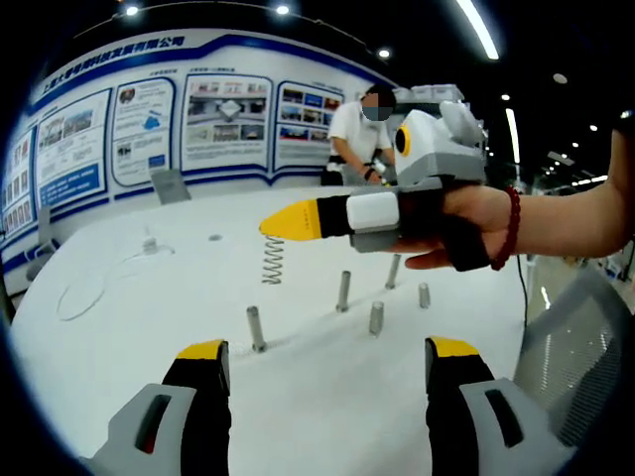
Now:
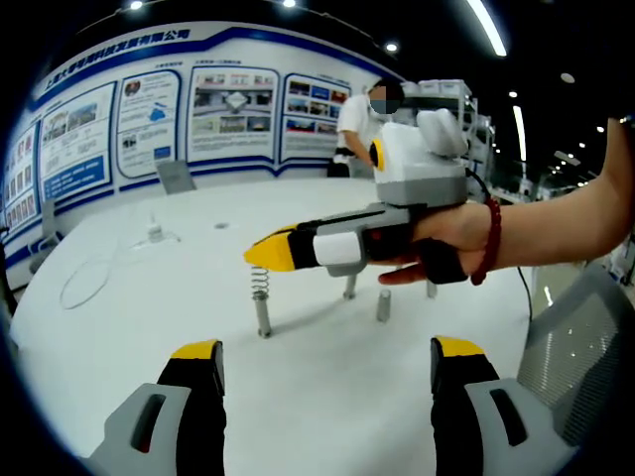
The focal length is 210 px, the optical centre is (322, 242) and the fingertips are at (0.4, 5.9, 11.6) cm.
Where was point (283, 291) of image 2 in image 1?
[275, 305]
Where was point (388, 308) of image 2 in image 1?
[381, 319]
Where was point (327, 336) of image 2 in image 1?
[321, 350]
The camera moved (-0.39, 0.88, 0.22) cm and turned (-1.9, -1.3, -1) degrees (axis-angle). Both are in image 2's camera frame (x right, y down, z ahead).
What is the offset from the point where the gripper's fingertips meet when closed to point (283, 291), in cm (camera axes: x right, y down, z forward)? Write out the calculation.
Match in image 1: (275, 305)
Lens distortion: small
Corrected for the turn = (275, 305) rotated by (1.9, 1.3, 1) degrees = (279, 296)
Disparity in y = 296 − 291 = 5 px, too small to triangulate
Depth ≈ 28.0 cm
Right of the camera ≈ -5.4 cm
Down from the camera ≈ 6.6 cm
Offset = (right, down, depth) − fingertips = (-5.4, 6.6, 28.0) − (0.4, 5.9, 11.6) = (-5.8, 0.7, 16.4) cm
Would closing now pinch that exact spot? no
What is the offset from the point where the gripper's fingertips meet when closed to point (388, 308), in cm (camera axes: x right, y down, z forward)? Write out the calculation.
Match in image 1: (381, 319)
Lens distortion: small
Corrected for the turn = (381, 319) rotated by (1.9, 1.3, 1) degrees = (384, 313)
Disparity in y = 313 − 308 = 5 px, too small to triangulate
Depth ≈ 24.8 cm
Right of the camera ≈ 8.2 cm
Down from the camera ≈ 8.2 cm
Offset = (right, down, depth) − fingertips = (8.2, 8.2, 24.8) − (0.4, 5.9, 11.6) = (7.8, 2.3, 13.2) cm
Would closing now pinch that exact spot? no
